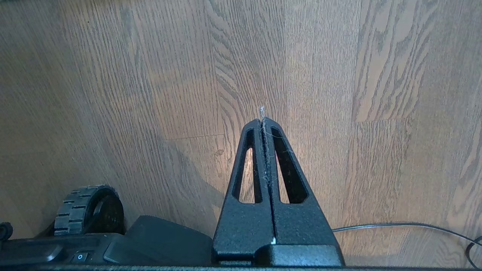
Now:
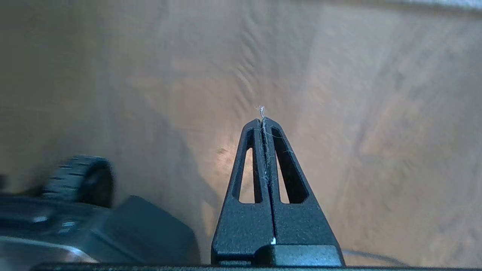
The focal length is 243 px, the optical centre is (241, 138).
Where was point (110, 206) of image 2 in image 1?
[124, 231]
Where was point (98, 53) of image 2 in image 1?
[76, 83]
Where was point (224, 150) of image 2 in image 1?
[222, 151]
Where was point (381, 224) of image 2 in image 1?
[397, 189]
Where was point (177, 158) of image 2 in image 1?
[177, 169]
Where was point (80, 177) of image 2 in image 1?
[85, 209]
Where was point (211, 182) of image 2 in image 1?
[216, 186]
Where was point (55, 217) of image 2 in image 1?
[66, 253]
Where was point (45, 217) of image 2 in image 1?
[51, 256]
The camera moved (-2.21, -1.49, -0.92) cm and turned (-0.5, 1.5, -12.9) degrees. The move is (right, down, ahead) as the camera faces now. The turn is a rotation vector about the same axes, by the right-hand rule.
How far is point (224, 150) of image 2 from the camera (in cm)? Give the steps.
Same point in image 1: (222, 151)
Lens distortion: small
With the camera's turn undone = (222, 151) rotated by (0.5, -1.5, 12.9) degrees = (213, 144)
Disparity in x = 213 − 224 = -11 px
Pixels from centre = 213 − 241 = -28 px
Depth = (focal length × move right − pixels from centre × move ahead) ÷ disparity = (243 × (-2.21) − (-28) × (-0.92)) ÷ (-11) = (-537.03 − 25.76) ÷ (-11) = -562.79 ÷ (-11) = 51.2 cm
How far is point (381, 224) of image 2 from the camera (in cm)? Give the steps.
Same point in image 1: (397, 189)
Lens distortion: small
With the camera's turn undone = (397, 189) rotated by (0.5, -1.5, 12.9) degrees = (373, 218)
Disparity in x = 373 − 381 = -8 px, too small to triangulate
Estimated depth ≈ 54.5 cm
